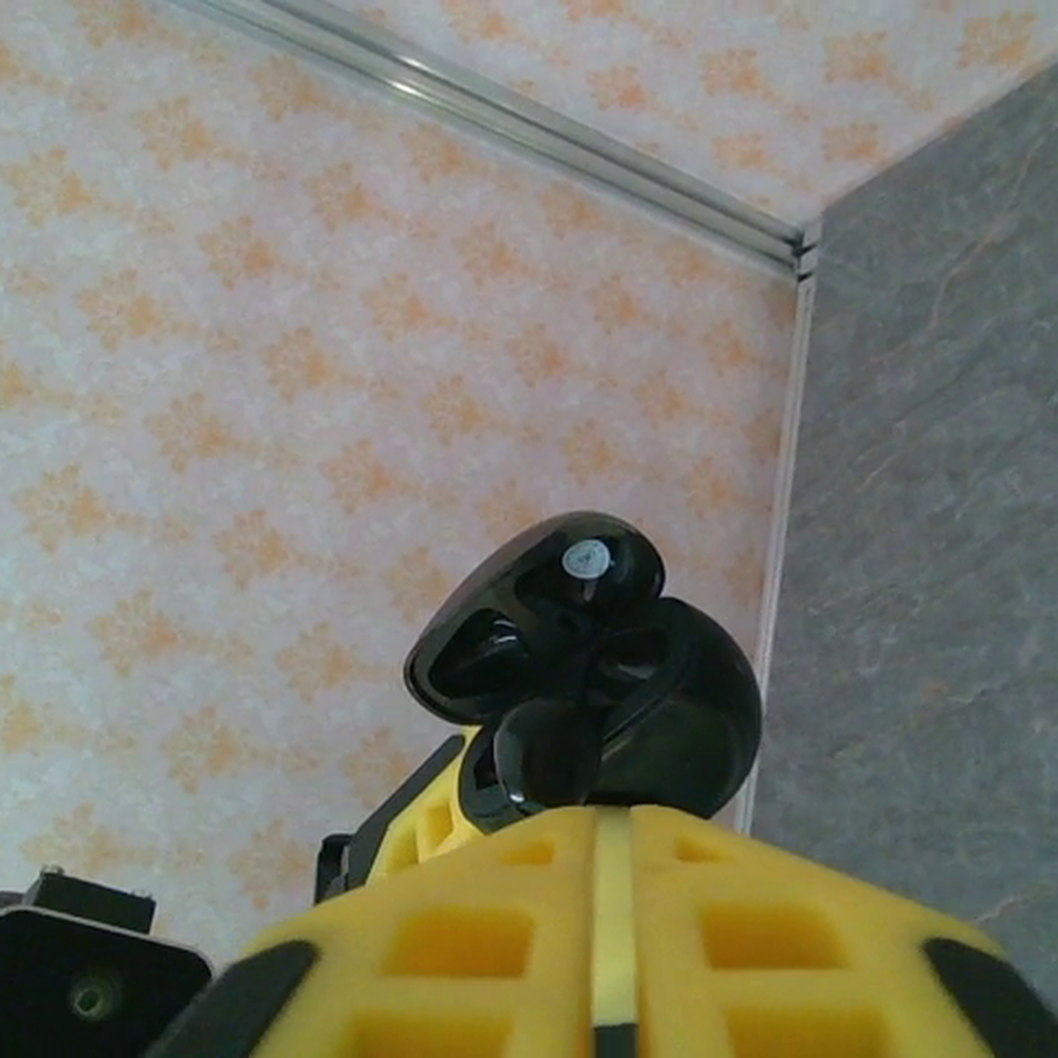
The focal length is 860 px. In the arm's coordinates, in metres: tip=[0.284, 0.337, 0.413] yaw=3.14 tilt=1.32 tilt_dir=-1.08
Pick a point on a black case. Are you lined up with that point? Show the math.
Black case: at (646, 717)
Going straight down, the gripper lands: right of the image
Gap right in the image ≈ -0.009 m
Gap up in the image ≈ 0.019 m
Image right, in the arm's axes = (cos(yaw), sin(yaw)) = (cos(3.14), sin(3.14)) = (-1.000, 0.002)
Image up, in the arm's axes = (-sin(yaw), cos(yaw)) = (-0.002, -1.000)
Move = gap right * image right + gap up * image up = -0.009 * (-1.000, 0.002) + 0.019 * (-0.002, -1.000) = (0.009, -0.019) m
Goal = tip + move = (0.284, 0.337) + (0.009, -0.019) = (0.293, 0.318) m
Distance to move = sqrt(0.009^2 + (-0.019)^2) = 0.021 m
Lined up (within 0.02 m)? 0.021 >= 0.02, so no
